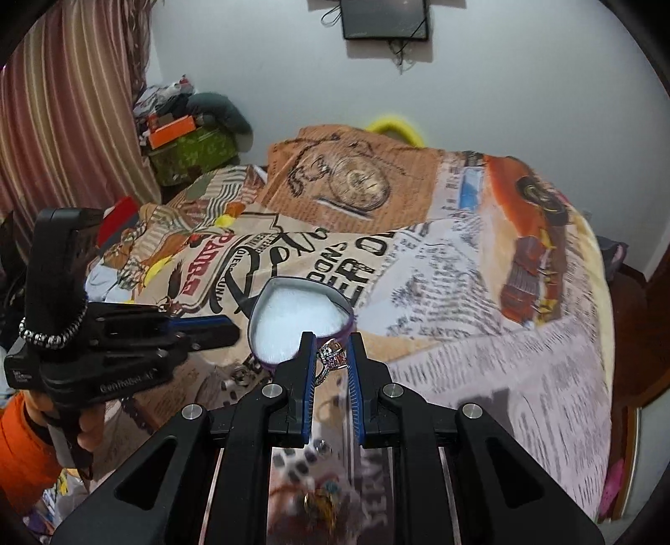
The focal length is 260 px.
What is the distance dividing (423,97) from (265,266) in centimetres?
118.9

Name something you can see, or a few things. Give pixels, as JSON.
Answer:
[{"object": "gold ring", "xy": [320, 501]}, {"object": "stone-set ring", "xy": [330, 359]}, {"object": "striped curtain", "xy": [71, 118]}]

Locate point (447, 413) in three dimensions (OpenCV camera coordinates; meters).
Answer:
(0.039, 0.044, 0.068)

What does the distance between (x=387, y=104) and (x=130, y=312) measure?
1.347 meters

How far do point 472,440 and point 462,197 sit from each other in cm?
58.0

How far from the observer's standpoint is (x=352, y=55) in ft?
3.007

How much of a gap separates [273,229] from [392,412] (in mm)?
465

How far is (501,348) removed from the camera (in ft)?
0.645

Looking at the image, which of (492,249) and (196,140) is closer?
(492,249)

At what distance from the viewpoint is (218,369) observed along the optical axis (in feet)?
0.770

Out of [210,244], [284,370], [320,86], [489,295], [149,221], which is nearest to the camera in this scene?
[284,370]

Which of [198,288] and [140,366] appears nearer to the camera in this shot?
[140,366]

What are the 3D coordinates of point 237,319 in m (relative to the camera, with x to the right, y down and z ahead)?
(-0.103, 0.048, 0.283)

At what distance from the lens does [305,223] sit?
0.487 meters

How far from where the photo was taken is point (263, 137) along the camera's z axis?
4.786 ft

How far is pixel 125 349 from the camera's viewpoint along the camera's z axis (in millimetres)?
111

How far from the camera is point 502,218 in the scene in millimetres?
403

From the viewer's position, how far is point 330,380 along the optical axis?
20.7 centimetres
